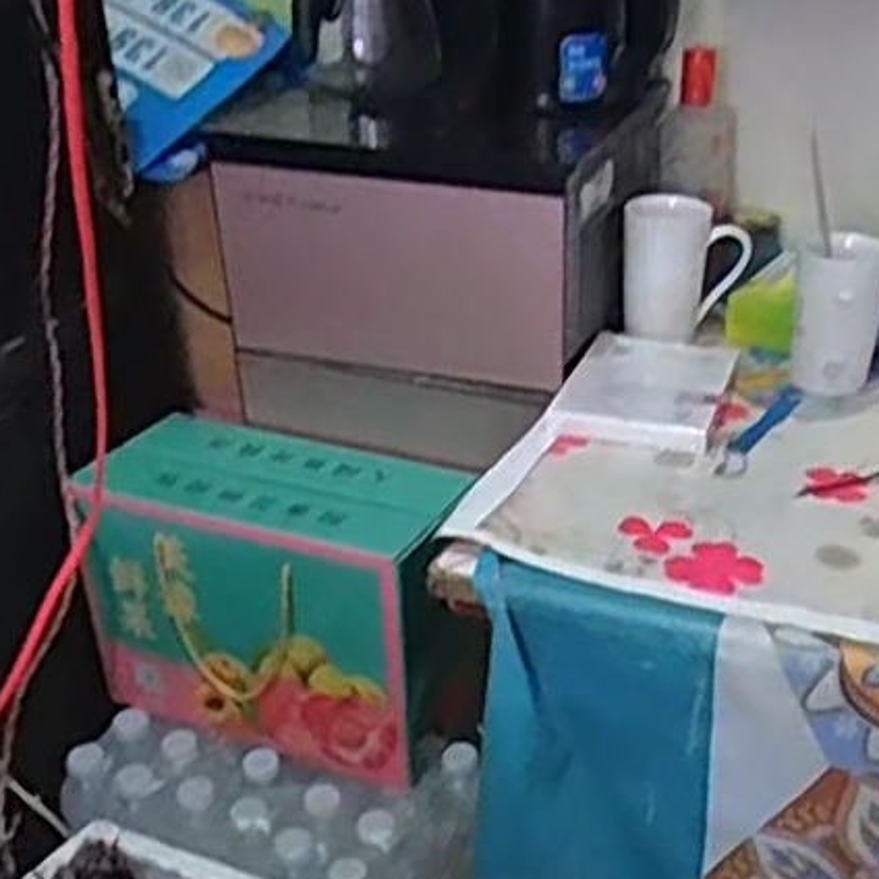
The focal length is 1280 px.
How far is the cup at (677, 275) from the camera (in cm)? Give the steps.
Opposite edges: (684, 195), (684, 343)
Physical size ≈ 13.5 cm
Size in the image = 343 − 195 = 148 px
Depth = focal length × physical size ÷ size in the image = 1280 × 13.5 ÷ 148 = 116.8 cm
